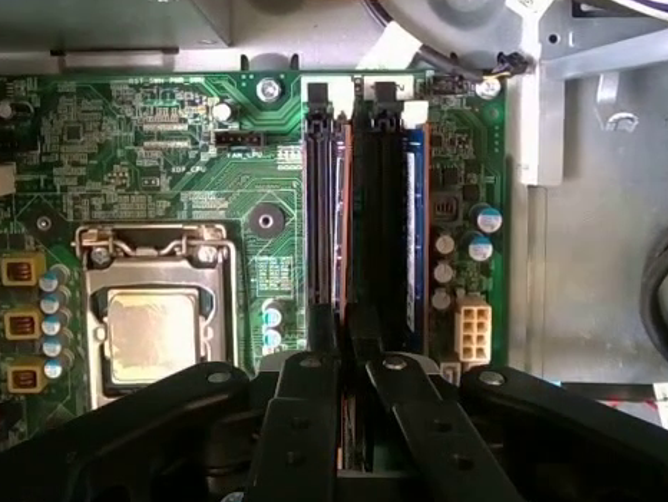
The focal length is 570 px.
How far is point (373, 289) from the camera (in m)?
0.173
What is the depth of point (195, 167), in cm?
18.8
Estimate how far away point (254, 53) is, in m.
0.195
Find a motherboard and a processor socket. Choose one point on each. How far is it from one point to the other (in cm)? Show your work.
Motherboard: at (59, 243), depth ≈ 19.0 cm
Processor socket: at (161, 280), depth ≈ 18.8 cm
Difference across the image ≈ 3.7 cm
Depth difference = 19.0 - 18.8 = 0.2 cm
Straight-line distance = √(difference across the image² + depth difference²) = √(3.7² + 0.2²) = 3.7 cm
